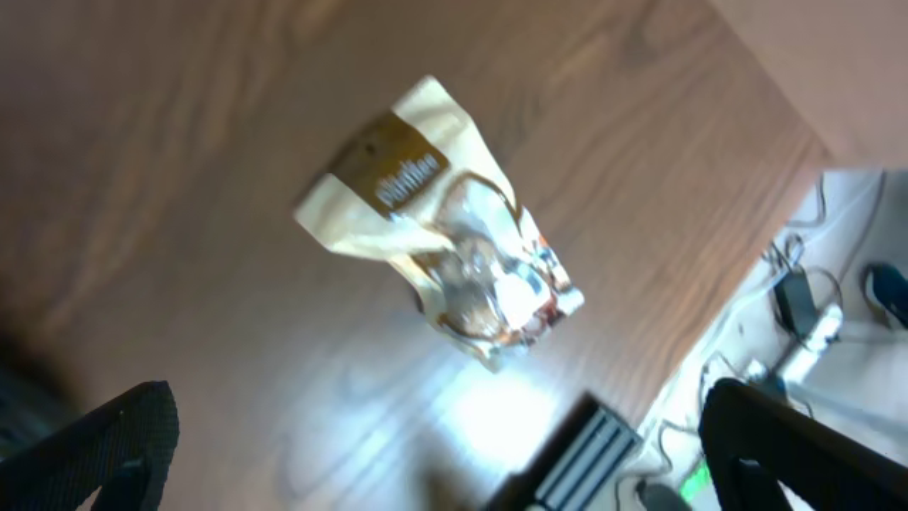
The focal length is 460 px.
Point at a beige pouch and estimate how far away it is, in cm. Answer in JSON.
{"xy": [446, 234], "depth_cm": 35.6}
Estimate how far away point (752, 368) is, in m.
1.493
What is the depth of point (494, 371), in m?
0.367
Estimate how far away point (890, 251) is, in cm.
157.4
